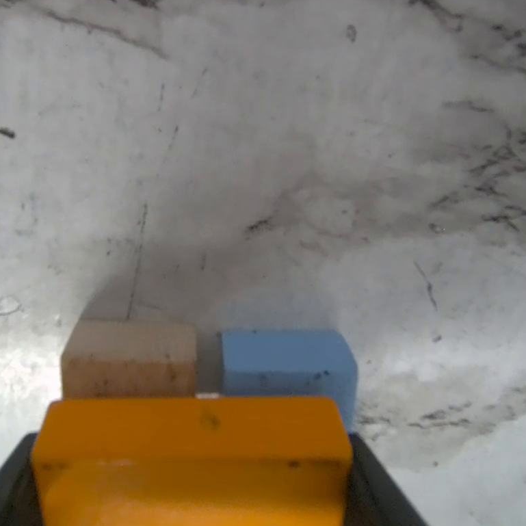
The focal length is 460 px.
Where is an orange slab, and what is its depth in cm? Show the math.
Location: (172, 483)
Edge pixels: (36, 485), (346, 480)
Apparent size = sqrt((346 - 36)^2 + (485 - 480)^2) = 310 px
True size ≈ 5.6 cm
Depth = focal length * true size / apparent size = 460 * 5.6 / 310 = 8.3 cm
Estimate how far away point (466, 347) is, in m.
0.111
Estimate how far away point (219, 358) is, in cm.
11.3
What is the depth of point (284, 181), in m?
0.101
